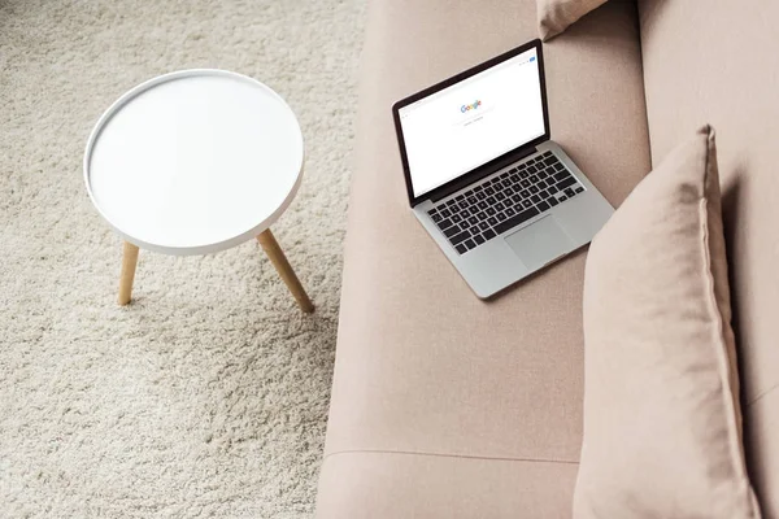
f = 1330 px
need width of the round side table

approximately 1.4 feet

need width of the laptop at pixel (x=494, y=173)

approximately 1.0 feet

what's the real distance the laptop hinge at pixel (x=482, y=174) to the laptop screen at pixel (x=473, y=121)

approximately 0.4 feet

